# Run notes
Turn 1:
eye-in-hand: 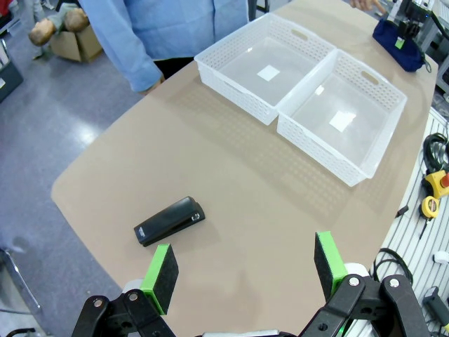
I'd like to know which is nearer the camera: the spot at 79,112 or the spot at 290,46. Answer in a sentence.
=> From the camera's viewpoint, the closer of the spot at 79,112 and the spot at 290,46 is the spot at 290,46.
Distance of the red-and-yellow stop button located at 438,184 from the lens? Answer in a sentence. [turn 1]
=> From the lens, the red-and-yellow stop button located at 438,184 is about 56.4 cm away.
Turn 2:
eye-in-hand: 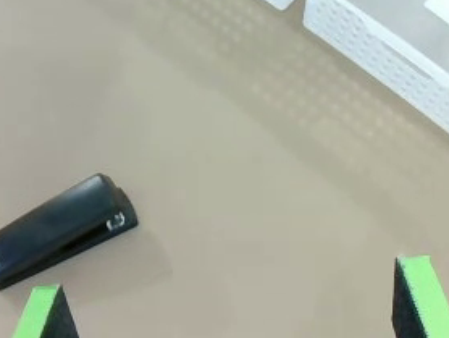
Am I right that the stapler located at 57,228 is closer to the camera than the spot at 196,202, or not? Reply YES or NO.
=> YES
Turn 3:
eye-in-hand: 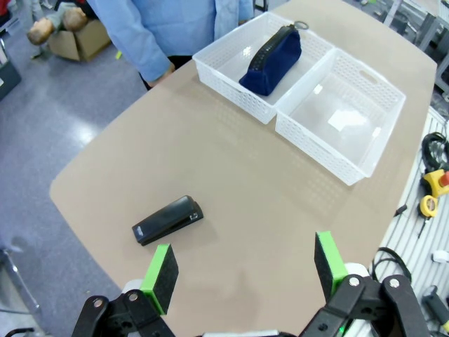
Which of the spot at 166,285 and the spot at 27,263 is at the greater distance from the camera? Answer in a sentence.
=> In terms of distance to the camera, between the spot at 166,285 and the spot at 27,263 the larger belongs to the spot at 27,263.
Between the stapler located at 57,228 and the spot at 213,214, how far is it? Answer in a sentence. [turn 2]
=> The real-world distance between the spot at 213,214 and the stapler located at 57,228 is approximately 12.3 cm.
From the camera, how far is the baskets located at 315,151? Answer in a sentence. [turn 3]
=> The distance from the camera to the baskets located at 315,151 is 46.6 cm.
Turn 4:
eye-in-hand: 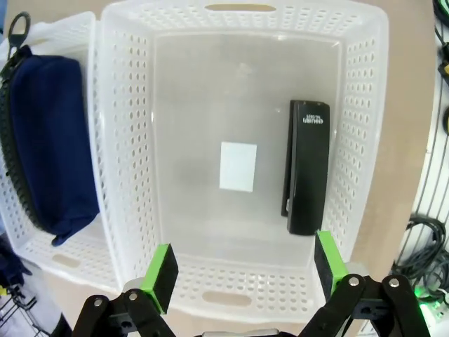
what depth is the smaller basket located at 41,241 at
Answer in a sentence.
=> The photo places the smaller basket located at 41,241 at a depth of 30.7 cm.
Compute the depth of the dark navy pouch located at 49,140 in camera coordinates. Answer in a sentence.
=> The dark navy pouch located at 49,140 sits 21.9 cm from the camera.
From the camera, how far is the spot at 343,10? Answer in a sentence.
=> The distance from the camera to the spot at 343,10 is 13.9 cm.
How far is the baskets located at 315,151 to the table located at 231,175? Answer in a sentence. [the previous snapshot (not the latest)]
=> The real-world distance between the baskets located at 315,151 and the table located at 231,175 is approximately 16.8 cm.
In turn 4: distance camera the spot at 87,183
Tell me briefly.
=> The spot at 87,183 is at a depth of 27.0 cm.
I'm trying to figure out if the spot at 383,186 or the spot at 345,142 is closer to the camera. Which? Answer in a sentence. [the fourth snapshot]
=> The spot at 383,186 and the spot at 345,142 differ in depth, and the closer of them is the spot at 345,142.
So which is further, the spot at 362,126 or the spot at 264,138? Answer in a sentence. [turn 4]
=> Between the spot at 264,138 and the spot at 362,126, the one that lies farther from the camera is the spot at 264,138.
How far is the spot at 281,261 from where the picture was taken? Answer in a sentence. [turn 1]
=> The distance from the camera to the spot at 281,261 comes out to 41.3 cm.
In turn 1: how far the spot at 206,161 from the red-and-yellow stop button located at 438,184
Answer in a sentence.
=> The real-world distance between the spot at 206,161 and the red-and-yellow stop button located at 438,184 is approximately 67.2 cm.
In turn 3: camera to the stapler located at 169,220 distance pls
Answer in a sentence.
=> Along the camera's viewing axis, the stapler located at 169,220 is 39.0 cm out.
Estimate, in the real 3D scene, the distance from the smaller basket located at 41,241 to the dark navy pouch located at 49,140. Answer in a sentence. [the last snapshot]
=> From the smaller basket located at 41,241 to the dark navy pouch located at 49,140 it is 19.0 cm.
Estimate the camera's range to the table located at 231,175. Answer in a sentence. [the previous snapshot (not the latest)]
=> In camera coordinates, the table located at 231,175 has a depth of 47.7 cm.
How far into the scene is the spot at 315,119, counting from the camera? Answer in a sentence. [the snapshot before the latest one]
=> Measured from the camera, the spot at 315,119 is 53.5 cm away.
